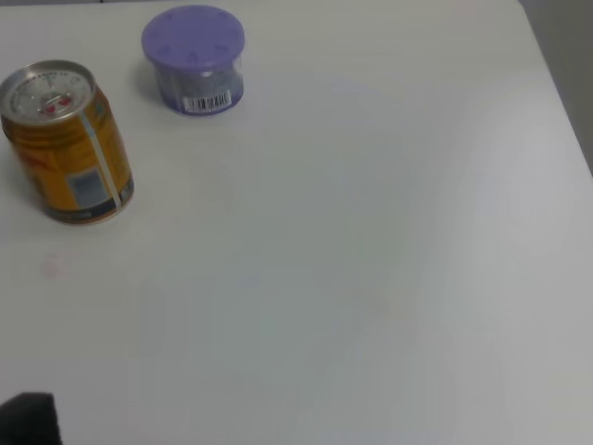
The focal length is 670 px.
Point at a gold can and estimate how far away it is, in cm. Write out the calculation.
Position in the image: (66, 144)
Opposite edges: (22, 165), (114, 115)
Apparent size = √((114 - 22)² + (165 - 115)²) = 105 px
Physical size ≈ 6.5 cm
Depth = focal length × physical size / apparent size = 670 × 6.5 / 105 = 41.5 cm
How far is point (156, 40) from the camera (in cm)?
50.2
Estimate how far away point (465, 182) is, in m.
0.503
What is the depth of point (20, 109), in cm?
41.0
